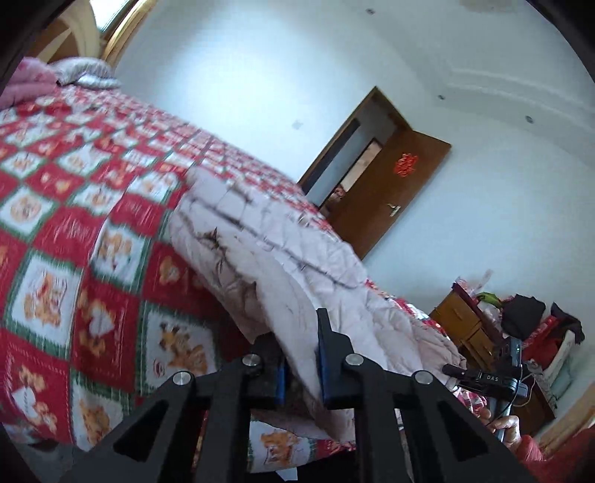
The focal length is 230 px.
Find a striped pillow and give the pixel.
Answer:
(87,76)

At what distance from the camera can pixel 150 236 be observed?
0.771 ft

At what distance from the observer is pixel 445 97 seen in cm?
193.5

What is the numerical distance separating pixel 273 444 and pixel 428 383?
170 millimetres

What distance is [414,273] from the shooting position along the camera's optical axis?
1888 millimetres

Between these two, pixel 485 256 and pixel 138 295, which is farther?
pixel 485 256

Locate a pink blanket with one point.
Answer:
[22, 80]

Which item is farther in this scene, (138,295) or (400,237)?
(400,237)

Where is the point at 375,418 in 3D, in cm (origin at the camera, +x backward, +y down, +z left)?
(-5.0, 4.7, -2.3)

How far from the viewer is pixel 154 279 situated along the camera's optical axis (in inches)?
7.89

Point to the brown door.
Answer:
(394,201)

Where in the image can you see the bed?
(74, 238)

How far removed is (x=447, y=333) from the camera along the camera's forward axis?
1.05 m

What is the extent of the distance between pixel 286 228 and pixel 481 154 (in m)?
2.39

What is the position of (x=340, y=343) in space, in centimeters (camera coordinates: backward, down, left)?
(-9.3, 3.9, -1.9)

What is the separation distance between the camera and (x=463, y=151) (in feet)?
5.77

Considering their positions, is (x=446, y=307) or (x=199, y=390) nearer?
(x=199, y=390)

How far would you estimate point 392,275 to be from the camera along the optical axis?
2077 millimetres

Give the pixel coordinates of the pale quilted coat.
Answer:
[283, 260]

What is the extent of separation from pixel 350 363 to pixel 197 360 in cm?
15.6

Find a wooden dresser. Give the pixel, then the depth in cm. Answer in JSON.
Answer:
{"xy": [465, 327], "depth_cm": 97.7}

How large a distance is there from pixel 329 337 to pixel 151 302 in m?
0.17

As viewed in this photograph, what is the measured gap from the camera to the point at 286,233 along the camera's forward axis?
44.7 centimetres
